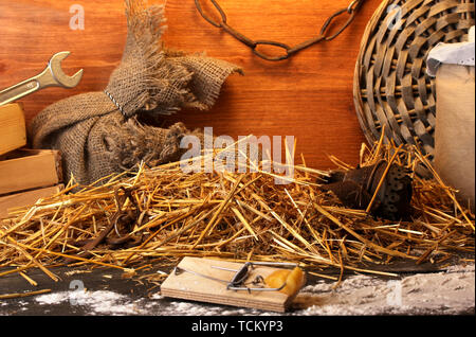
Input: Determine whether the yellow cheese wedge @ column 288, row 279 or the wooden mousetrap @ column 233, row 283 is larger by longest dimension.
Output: The wooden mousetrap
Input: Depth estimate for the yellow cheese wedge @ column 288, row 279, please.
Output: 516mm
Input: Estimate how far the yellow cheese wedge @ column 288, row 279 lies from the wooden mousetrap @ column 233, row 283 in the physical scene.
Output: 39mm
